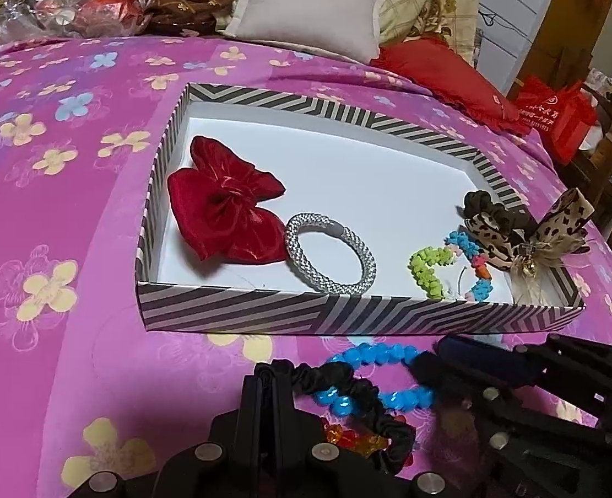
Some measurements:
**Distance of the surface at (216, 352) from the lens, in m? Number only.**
0.15

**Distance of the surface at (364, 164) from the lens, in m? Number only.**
0.30

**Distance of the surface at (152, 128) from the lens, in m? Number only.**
0.26

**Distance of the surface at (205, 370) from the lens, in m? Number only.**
0.14

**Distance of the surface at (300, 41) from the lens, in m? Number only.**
0.75

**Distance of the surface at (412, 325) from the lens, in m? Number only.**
0.17

